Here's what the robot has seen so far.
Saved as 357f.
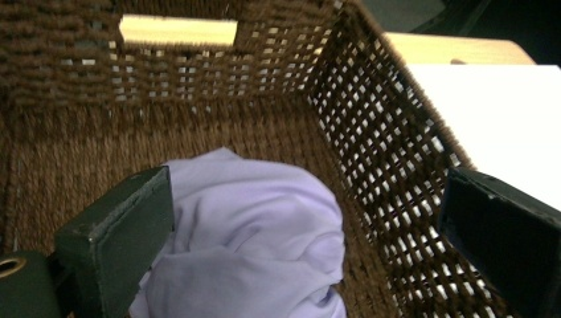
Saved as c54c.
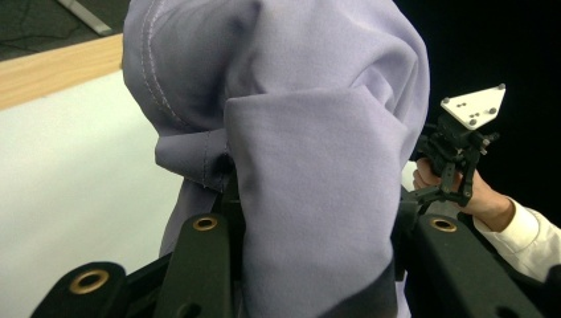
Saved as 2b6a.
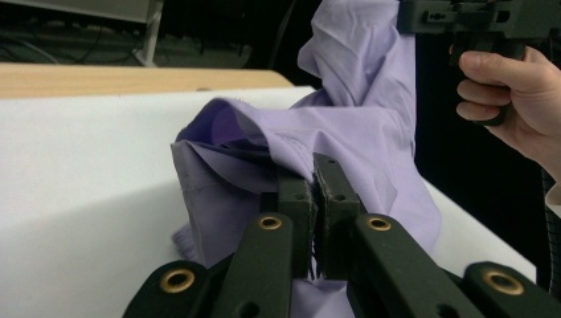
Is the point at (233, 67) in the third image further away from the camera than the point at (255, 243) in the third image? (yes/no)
Yes.
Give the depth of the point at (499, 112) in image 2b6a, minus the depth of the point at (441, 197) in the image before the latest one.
-70 mm.
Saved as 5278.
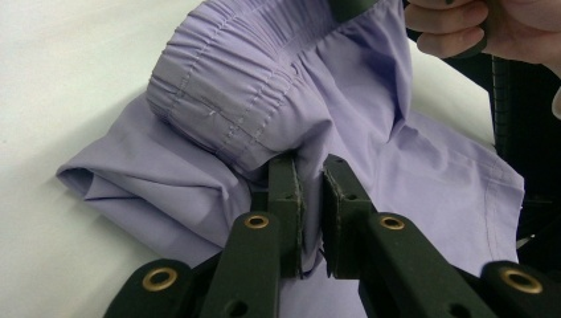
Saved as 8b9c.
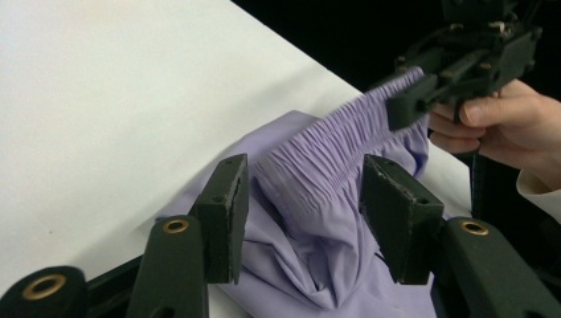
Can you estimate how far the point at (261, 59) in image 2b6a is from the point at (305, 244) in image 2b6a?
1521 mm.
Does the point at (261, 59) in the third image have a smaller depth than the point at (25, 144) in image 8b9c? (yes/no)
No.
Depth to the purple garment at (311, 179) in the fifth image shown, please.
160 mm.
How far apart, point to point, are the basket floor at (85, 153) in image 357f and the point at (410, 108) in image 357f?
241 mm.
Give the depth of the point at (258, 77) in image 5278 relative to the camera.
89 mm.
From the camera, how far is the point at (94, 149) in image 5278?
85 mm.
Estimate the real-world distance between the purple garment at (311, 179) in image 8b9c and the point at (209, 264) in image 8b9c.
95 mm.
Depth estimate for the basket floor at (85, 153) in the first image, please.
219 mm.
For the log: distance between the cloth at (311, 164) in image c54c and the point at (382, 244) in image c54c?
25 mm.
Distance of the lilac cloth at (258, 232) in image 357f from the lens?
157 mm.
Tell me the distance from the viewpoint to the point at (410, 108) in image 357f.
192 mm.
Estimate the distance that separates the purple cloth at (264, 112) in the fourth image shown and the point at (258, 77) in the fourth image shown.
11 mm.
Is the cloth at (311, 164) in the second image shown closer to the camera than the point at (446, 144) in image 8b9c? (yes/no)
Yes.
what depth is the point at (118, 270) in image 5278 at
95 mm.
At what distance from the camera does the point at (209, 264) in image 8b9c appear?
73 mm.
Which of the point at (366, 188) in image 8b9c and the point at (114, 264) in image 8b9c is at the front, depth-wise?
The point at (366, 188) in image 8b9c.
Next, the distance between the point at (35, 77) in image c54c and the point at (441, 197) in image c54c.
548 mm.
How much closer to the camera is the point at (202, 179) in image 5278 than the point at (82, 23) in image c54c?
1321 mm.
